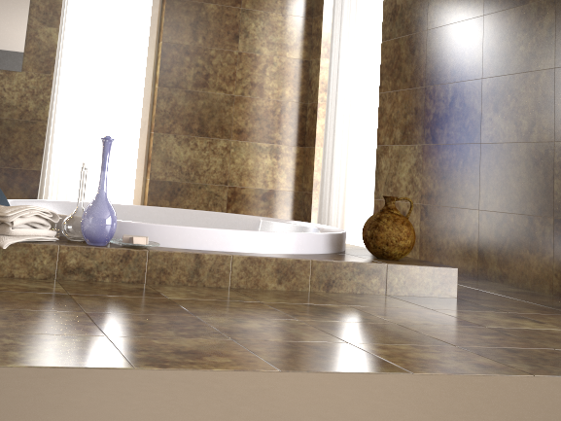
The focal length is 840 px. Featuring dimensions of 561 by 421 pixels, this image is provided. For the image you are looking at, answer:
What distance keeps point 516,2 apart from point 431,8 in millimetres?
842

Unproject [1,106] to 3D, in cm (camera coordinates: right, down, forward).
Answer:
(-204, -74, 601)

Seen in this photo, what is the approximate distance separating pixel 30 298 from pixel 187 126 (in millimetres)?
4009

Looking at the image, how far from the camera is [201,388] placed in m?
1.77

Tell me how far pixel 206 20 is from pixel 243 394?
516cm

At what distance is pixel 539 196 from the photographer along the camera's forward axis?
4294mm

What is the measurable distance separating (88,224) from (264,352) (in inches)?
48.3

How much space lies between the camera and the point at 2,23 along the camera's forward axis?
596cm

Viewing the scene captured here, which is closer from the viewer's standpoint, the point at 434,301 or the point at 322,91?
the point at 434,301

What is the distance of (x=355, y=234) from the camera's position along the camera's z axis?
6771 millimetres

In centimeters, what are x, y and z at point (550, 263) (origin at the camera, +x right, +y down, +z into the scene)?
(126, 23, 422)

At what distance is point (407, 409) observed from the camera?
1781 mm

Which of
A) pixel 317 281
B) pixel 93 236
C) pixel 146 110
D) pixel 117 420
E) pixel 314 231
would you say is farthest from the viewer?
pixel 146 110

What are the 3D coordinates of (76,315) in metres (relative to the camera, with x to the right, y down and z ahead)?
(-0.57, 0.29, 2.42)

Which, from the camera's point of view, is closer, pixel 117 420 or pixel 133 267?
pixel 117 420

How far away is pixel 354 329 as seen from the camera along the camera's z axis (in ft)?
8.78

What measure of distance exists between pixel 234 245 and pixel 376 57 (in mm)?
3614

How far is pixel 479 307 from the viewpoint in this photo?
3.49 metres

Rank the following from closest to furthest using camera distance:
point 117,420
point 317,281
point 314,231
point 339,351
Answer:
point 117,420 < point 339,351 < point 317,281 < point 314,231

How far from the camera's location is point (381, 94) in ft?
18.9

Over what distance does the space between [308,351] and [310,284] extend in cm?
124

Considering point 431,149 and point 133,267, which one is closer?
point 133,267

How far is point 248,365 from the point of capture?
79.6 inches
